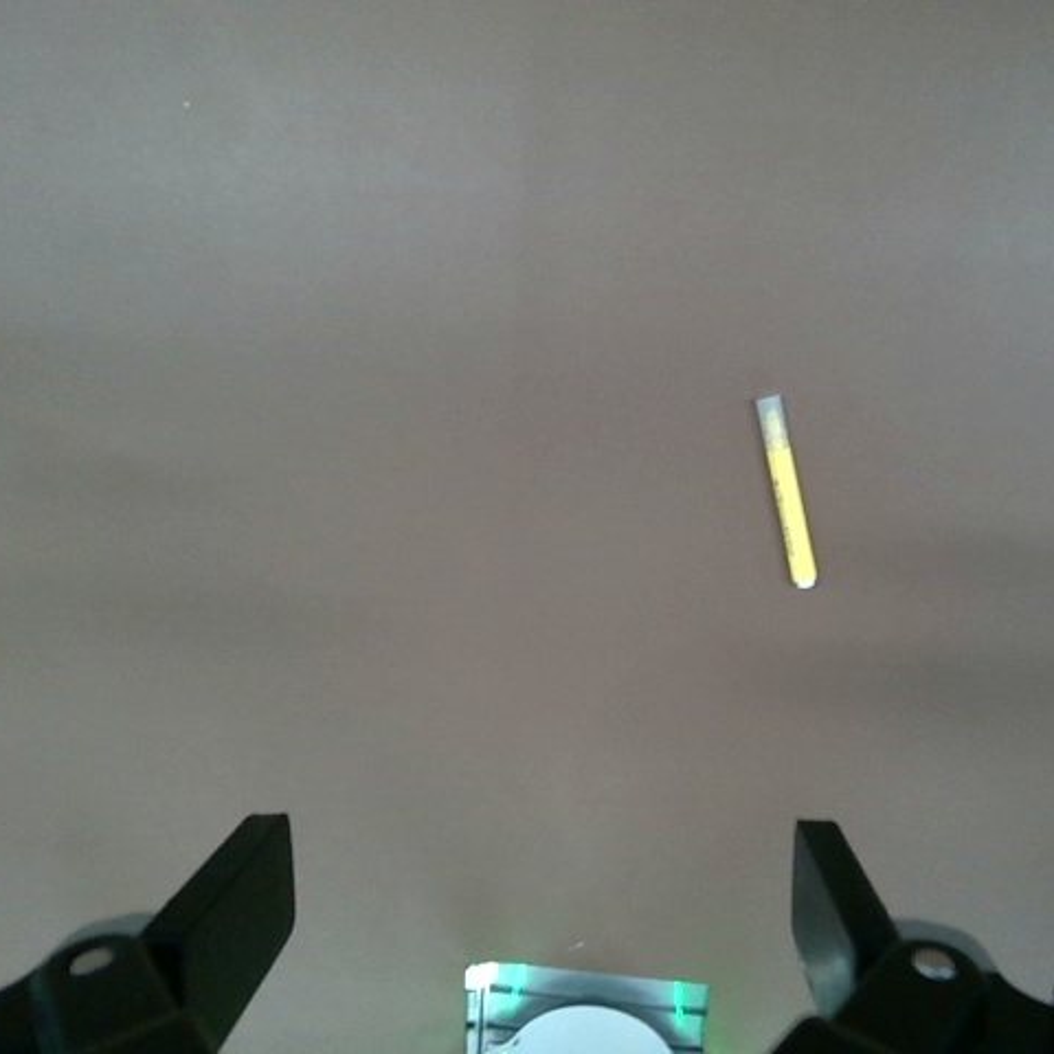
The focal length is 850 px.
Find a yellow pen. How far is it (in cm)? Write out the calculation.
Pixel: (785, 495)
Endpoints: (767, 395), (806, 587)
Size in pixels = sqrt((806 - 767)^2 + (587 - 395)^2) = 196 px
True size ≈ 13.3 cm
Depth = focal length * true size / size in pixels = 850 * 13.3 / 196 = 57.7 cm
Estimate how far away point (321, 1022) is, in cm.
69.9
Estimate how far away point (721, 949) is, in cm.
66.1
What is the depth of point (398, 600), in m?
0.605
